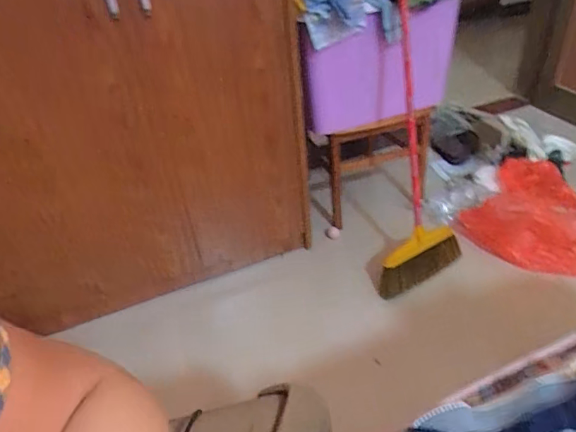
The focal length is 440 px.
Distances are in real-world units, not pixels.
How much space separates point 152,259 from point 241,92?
23.21 inches

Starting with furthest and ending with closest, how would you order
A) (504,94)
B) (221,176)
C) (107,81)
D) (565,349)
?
1. (504,94)
2. (221,176)
3. (107,81)
4. (565,349)

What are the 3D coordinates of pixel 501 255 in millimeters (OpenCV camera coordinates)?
(676, 126, 1385)

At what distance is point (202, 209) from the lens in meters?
1.38

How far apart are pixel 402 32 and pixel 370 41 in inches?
3.74

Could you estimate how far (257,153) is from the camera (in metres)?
1.40

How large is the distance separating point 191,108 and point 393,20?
611mm

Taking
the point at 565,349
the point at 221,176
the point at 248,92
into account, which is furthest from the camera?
the point at 221,176

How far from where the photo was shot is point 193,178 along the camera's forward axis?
4.305 feet

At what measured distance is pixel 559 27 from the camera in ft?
6.51

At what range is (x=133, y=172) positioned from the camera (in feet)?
4.12

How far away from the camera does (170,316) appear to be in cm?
139.8

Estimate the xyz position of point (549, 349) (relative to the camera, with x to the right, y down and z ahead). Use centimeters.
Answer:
(36.6, 18.6, 61.0)

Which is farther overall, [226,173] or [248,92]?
[226,173]

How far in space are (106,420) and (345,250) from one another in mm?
1300

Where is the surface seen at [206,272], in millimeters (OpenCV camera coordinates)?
(-270, 188, 1486)

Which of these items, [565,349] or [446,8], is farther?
[446,8]

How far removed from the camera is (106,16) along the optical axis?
937 millimetres

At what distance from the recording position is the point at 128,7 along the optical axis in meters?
0.90

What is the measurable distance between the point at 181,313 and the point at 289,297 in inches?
13.54

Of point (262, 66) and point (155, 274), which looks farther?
point (155, 274)

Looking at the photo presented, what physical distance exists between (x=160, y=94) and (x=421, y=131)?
2.796ft

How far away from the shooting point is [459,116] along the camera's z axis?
204.5cm
